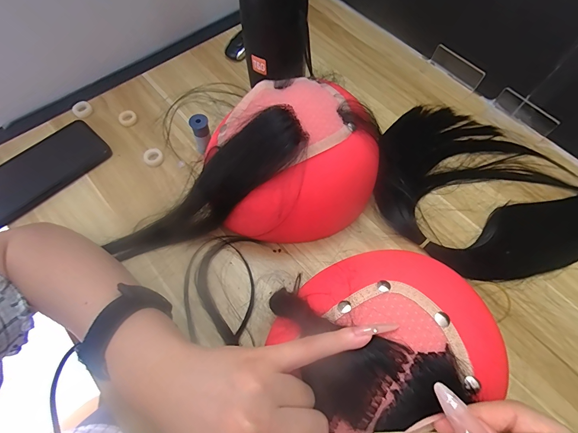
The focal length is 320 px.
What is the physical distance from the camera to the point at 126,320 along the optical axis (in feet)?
0.736

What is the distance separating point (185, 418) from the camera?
179 mm

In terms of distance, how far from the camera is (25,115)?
0.423 m

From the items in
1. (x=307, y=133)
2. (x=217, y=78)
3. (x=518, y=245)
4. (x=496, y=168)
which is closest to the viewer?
(x=307, y=133)

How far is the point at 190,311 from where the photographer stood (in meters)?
0.320

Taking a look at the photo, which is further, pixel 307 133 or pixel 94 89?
pixel 94 89

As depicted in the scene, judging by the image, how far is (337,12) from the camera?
1.813 ft

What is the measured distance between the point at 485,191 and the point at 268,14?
0.324 meters

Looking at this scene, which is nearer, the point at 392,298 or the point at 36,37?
the point at 392,298

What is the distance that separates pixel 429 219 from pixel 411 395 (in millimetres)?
234

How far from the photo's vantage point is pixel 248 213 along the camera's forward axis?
298mm

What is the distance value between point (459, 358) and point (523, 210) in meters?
0.266

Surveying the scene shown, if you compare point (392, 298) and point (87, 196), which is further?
point (87, 196)

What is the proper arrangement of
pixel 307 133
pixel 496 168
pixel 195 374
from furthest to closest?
pixel 496 168 → pixel 307 133 → pixel 195 374

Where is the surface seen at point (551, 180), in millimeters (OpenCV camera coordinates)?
(334, -46, 410)

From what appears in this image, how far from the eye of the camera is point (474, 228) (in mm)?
376

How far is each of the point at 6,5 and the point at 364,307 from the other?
34.0 cm

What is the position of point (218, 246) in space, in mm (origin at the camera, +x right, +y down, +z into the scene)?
(-79, 34, 352)

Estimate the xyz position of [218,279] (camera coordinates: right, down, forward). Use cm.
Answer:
(-7.6, 6.8, 33.7)

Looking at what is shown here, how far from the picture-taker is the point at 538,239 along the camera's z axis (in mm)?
367

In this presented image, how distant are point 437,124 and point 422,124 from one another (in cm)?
2.1

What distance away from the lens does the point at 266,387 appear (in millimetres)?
177

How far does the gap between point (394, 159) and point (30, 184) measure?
0.467 m
